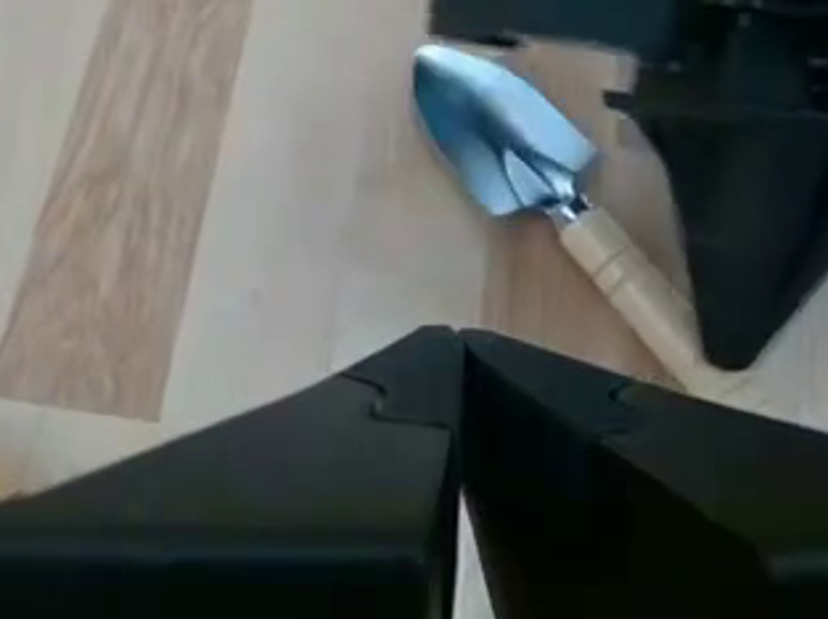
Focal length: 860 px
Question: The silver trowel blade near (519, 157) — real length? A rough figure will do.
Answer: Somewhere around 7 cm.

